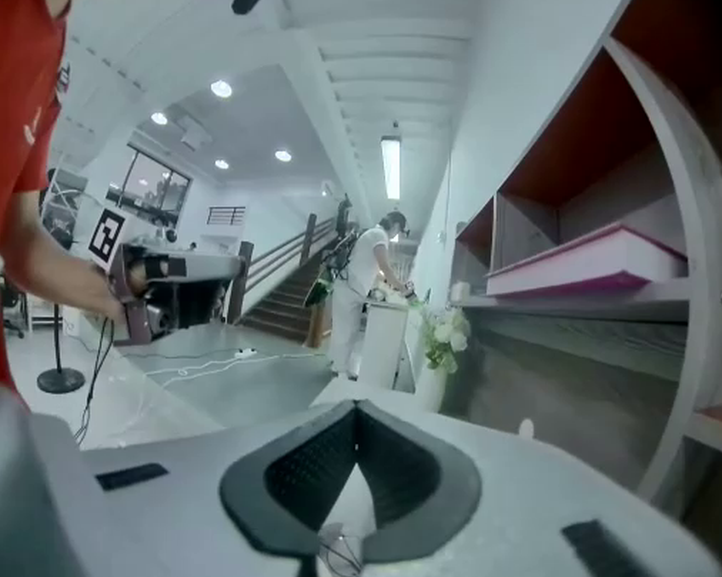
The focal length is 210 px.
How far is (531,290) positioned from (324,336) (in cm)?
292.6

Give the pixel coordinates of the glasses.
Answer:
(343,553)

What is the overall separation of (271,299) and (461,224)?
354.5 centimetres

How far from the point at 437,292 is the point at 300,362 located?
1520mm

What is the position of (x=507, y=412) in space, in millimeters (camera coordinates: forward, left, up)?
(379, -325, -270)

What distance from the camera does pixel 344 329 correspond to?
1.826 meters

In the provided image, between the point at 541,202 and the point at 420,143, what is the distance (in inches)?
96.82

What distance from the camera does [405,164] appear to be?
266.1 cm

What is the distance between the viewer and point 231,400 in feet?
3.677

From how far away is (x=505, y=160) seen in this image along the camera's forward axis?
588 millimetres

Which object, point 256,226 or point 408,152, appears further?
point 256,226

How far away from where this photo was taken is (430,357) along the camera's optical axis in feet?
1.636

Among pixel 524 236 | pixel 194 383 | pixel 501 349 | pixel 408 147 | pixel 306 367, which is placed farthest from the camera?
pixel 408 147

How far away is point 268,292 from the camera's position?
3749mm

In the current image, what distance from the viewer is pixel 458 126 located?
4.585 feet

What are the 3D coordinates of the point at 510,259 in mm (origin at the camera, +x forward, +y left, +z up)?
(330, -260, 52)

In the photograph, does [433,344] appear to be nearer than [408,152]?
Yes

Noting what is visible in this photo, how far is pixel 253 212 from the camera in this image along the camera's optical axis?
3216 millimetres
